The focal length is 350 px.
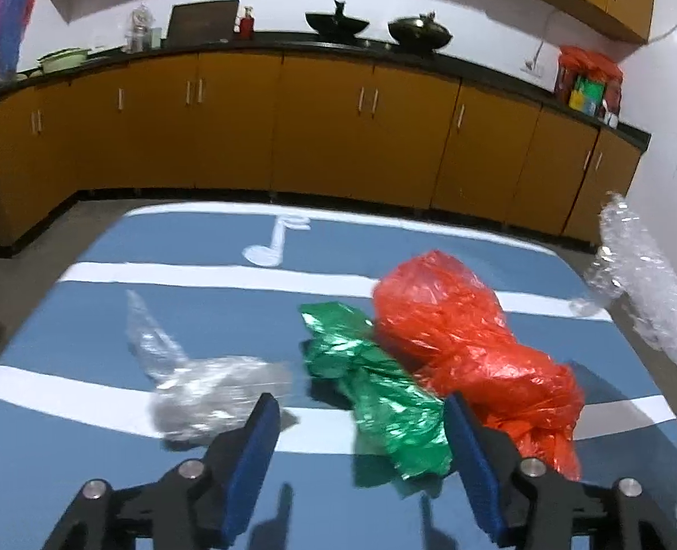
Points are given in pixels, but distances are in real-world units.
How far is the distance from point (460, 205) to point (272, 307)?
153.2 cm

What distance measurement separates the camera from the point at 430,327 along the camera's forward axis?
20.1 cm

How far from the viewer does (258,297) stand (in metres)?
0.255

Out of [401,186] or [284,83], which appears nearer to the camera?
[284,83]

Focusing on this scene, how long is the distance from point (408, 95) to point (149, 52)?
1.165m

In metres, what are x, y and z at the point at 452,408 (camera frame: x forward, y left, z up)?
(0.102, -0.036, -0.042)

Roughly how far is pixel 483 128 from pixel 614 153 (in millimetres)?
789

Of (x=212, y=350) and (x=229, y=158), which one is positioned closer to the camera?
(x=212, y=350)

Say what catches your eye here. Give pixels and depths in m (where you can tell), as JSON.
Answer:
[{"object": "red plastic bag", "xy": [457, 342], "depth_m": 0.187}, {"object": "crumpled clear plastic wad", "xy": [211, 393]}, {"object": "green foil wrapper", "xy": [383, 393], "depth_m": 0.160}, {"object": "blue striped table", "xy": [79, 456], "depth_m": 0.127}]

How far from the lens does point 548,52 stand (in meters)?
1.546

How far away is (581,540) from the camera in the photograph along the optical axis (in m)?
0.109

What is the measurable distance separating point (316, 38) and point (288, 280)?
1.692 meters

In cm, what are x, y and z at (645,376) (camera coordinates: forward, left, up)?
(22.2, -28.2, -8.4)

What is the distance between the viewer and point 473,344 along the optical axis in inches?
7.15

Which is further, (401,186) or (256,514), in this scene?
(401,186)

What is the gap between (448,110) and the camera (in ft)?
4.428

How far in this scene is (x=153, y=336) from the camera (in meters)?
0.185

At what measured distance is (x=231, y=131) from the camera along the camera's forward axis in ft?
4.595
